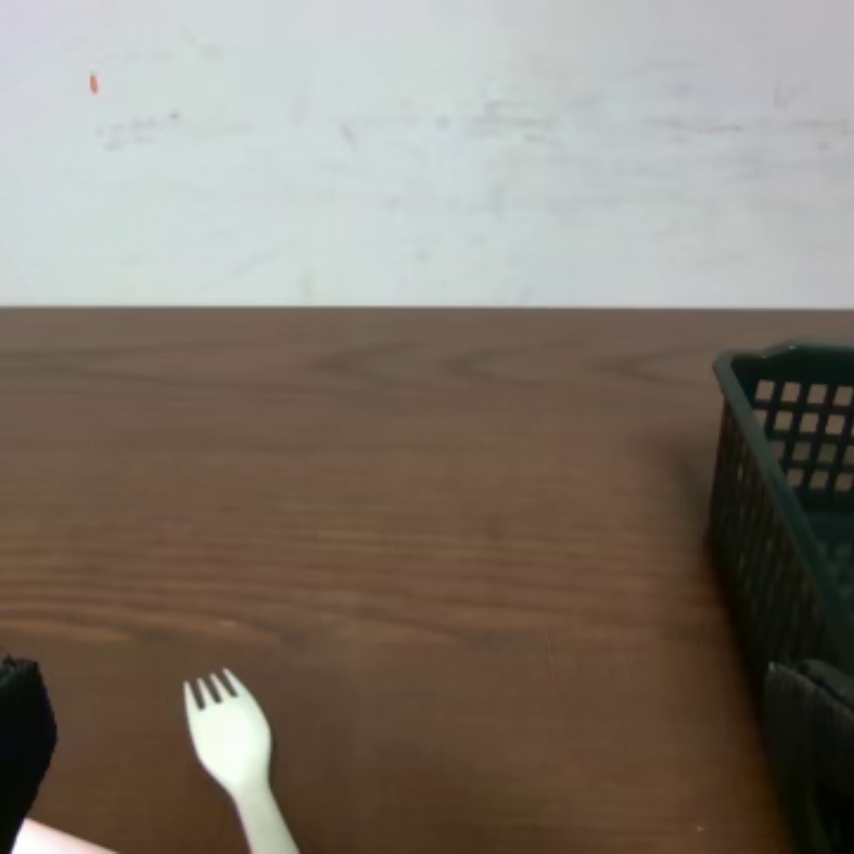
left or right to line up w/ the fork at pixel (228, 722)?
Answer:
Left
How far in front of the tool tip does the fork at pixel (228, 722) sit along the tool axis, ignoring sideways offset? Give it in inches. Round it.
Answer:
Approximately 5 in
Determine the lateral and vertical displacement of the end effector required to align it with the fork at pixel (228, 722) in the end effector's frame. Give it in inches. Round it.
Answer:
Left: 2 in, then down: 6 in
